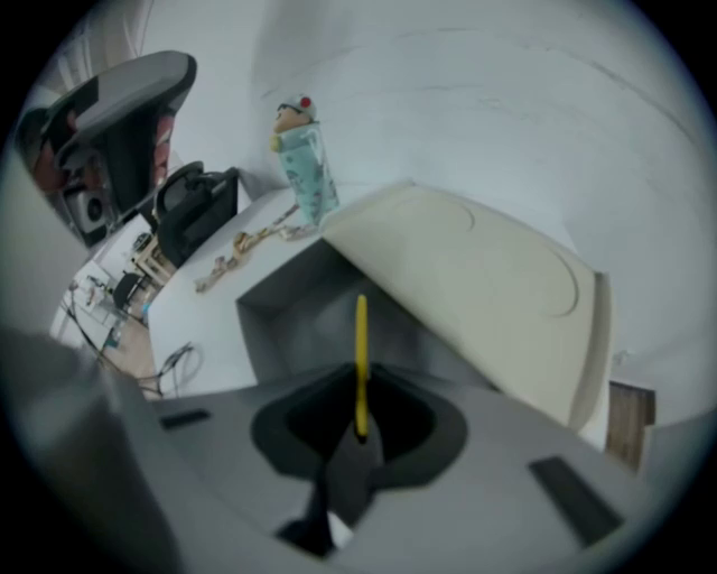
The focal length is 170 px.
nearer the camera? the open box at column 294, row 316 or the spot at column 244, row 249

The open box

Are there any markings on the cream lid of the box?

Yes, it has curved, arc-shaped lines near its edges.

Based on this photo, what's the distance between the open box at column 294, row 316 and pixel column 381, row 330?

100 millimetres

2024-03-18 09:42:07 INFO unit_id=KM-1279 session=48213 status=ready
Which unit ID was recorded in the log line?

The recorded unit ID is KM-1279.

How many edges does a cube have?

Twelve edges

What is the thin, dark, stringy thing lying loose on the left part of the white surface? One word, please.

Cable

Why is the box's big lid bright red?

It isn't red; it's cream.

